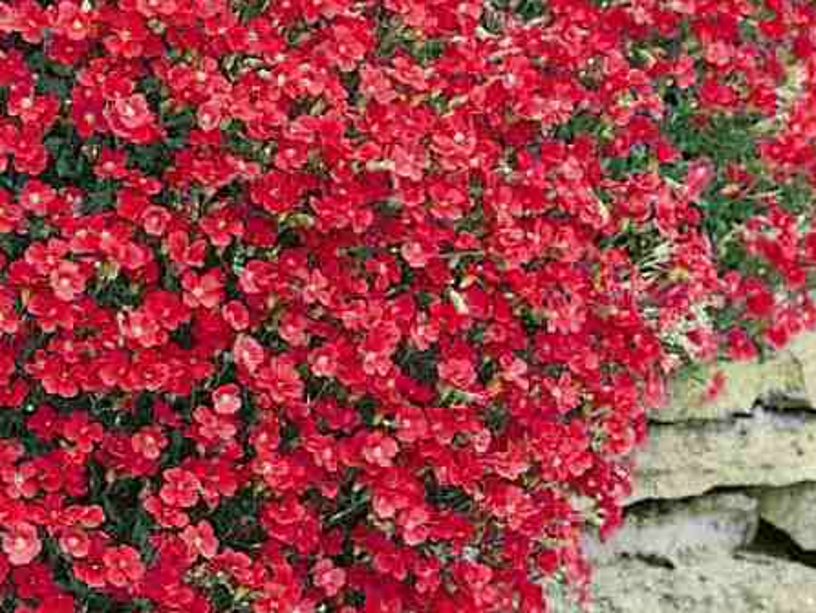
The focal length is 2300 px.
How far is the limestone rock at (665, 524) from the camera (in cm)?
274.0
